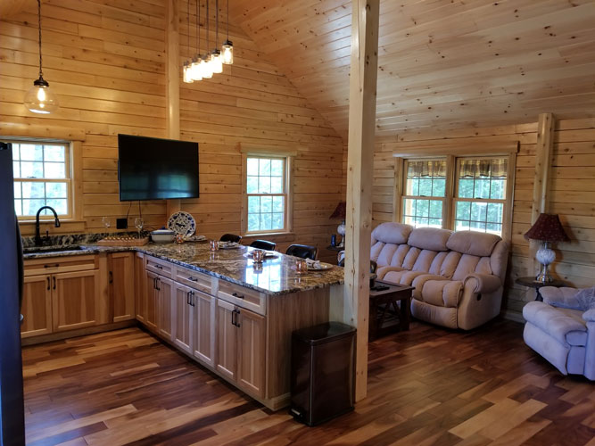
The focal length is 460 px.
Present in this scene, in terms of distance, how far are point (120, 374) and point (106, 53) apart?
337 centimetres

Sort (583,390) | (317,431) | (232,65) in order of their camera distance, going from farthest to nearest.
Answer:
1. (232,65)
2. (583,390)
3. (317,431)

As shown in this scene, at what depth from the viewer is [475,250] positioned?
527cm

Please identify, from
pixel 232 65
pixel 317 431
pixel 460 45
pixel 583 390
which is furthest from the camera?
pixel 232 65

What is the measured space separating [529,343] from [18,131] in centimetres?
517

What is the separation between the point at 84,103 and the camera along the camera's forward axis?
4.89 meters

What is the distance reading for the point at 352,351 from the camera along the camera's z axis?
3.12 meters

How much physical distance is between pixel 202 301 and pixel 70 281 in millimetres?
1590

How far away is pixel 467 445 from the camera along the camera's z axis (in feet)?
8.96

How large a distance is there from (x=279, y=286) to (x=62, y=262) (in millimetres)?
2424

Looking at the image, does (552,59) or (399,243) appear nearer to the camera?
(552,59)

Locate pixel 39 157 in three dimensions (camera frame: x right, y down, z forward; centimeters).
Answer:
(-262, -67, 473)

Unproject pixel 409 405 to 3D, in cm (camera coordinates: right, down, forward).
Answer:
(78, 126, 321)

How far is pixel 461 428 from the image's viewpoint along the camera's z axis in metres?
2.92

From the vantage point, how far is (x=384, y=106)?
19.5 feet

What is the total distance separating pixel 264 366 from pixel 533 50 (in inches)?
138

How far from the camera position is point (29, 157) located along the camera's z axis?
468cm

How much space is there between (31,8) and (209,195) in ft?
8.65

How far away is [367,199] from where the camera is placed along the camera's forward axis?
3129 millimetres

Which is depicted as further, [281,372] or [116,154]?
[116,154]

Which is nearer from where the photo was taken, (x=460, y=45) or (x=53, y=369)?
(x=53, y=369)

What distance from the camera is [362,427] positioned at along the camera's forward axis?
2922 millimetres

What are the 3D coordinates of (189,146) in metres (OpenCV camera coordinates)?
(-1.26, -0.89, 5.43)
